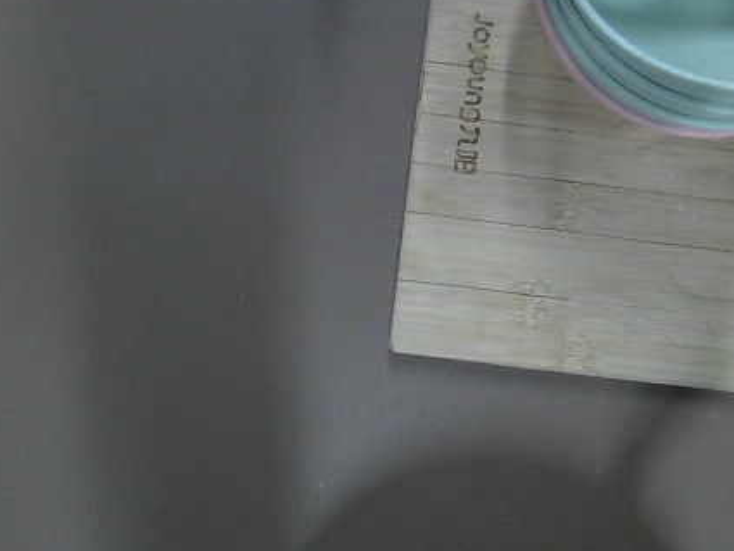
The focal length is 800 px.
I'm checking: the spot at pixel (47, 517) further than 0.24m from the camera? Yes.
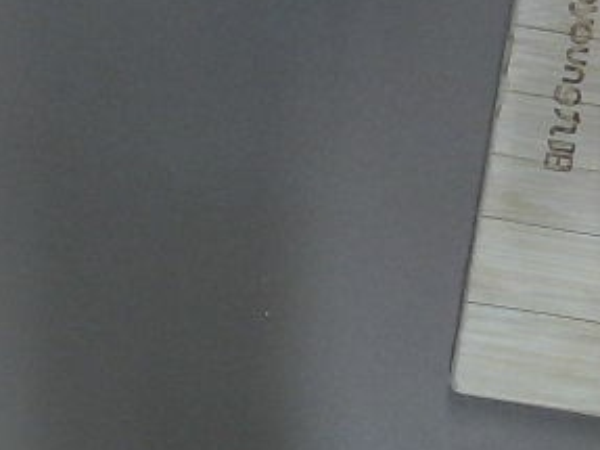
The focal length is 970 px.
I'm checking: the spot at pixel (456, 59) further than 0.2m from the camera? Yes.
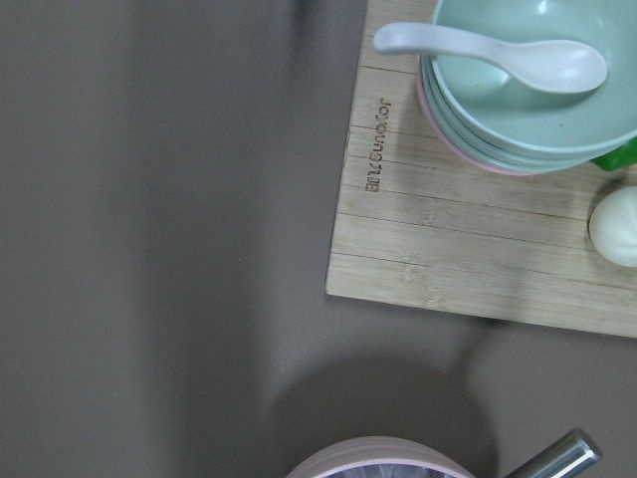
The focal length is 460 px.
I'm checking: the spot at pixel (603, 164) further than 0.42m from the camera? No.
